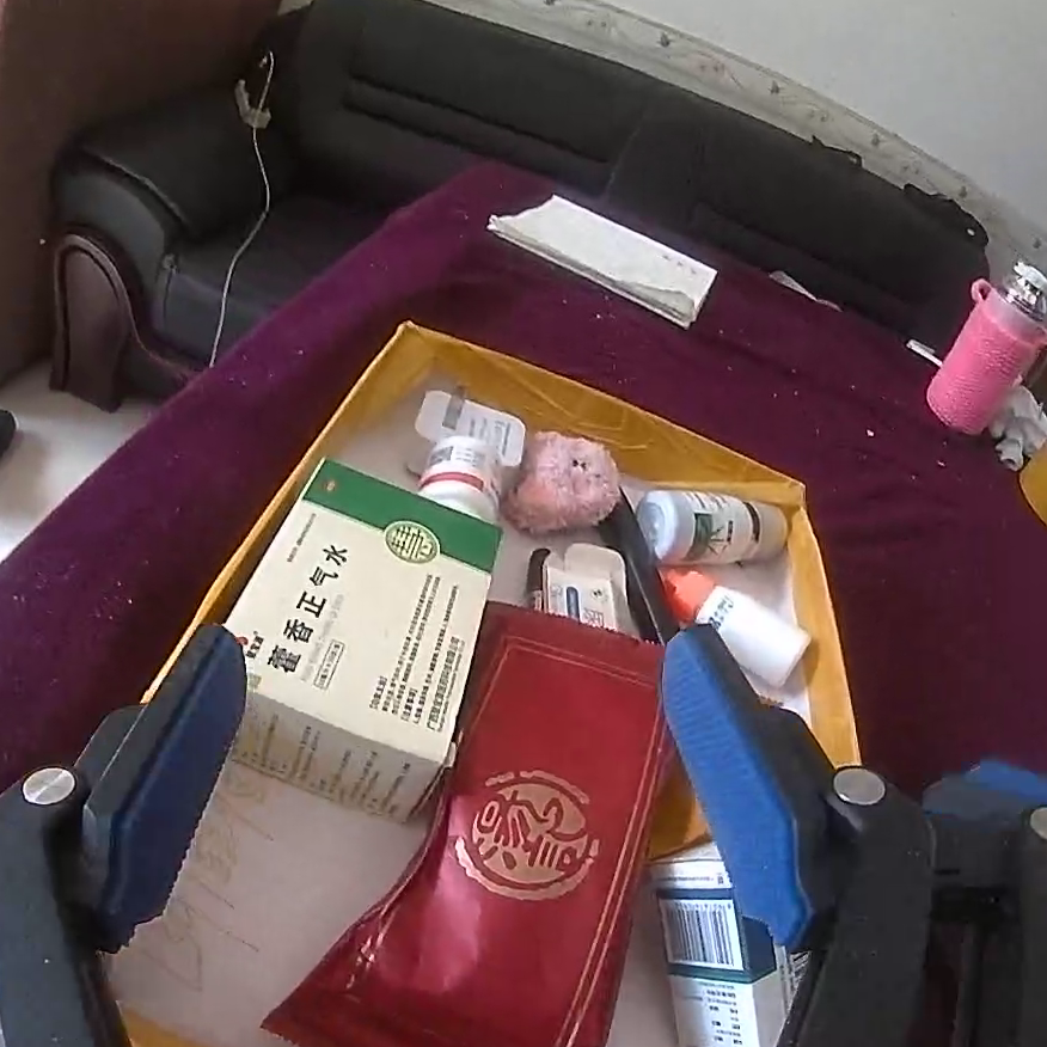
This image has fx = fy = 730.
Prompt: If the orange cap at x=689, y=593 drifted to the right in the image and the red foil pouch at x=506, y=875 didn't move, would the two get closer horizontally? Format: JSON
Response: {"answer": "no"}

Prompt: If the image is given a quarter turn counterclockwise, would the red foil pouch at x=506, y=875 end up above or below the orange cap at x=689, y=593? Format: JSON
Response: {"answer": "below"}

